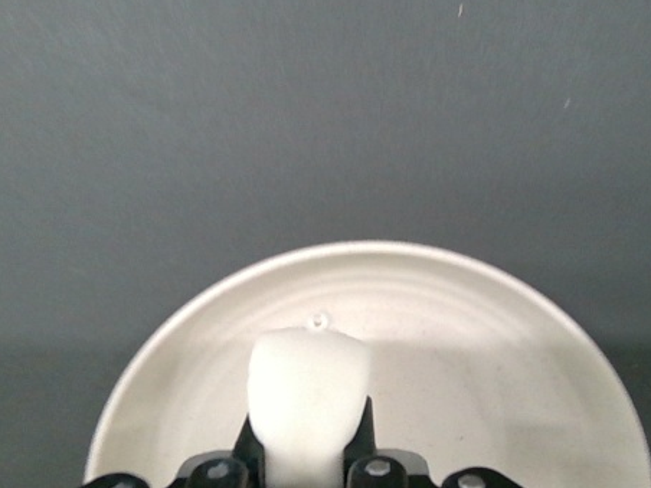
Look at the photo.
**camera to the spot at (474,438) distance pls
Measure in cm. A rough figure will do. Leave out the unit.**
21

**camera to the spot at (506,472) distance pls
Measure in cm. A rough figure will do. Leave out the unit.**
21

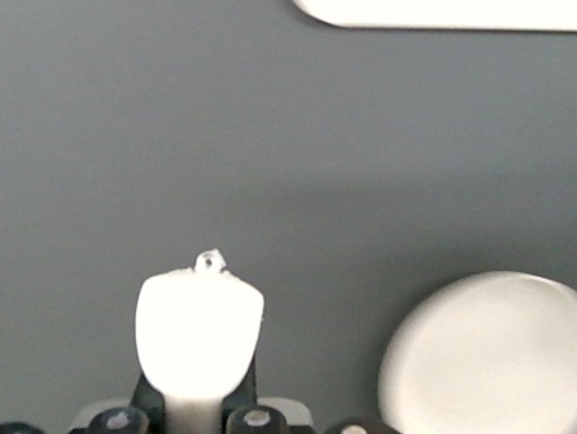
**camera to the spot at (112,383) distance pls
Measure in cm. A rough figure will do. Leave out the unit.**
49

**camera to the spot at (358,145) distance pls
Measure in cm. A rough figure will do. Leave out the unit.**
47

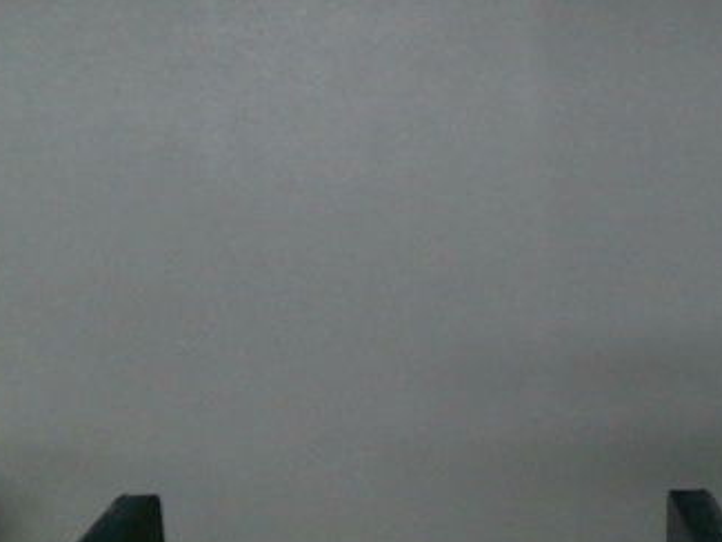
**camera to the spot at (123,149) distance pls
Measure in cm. A rough figure will do. Leave out the unit.**
58

**camera to the spot at (552,5) distance pls
Measure in cm. A rough figure will do. Leave out the unit.**
53

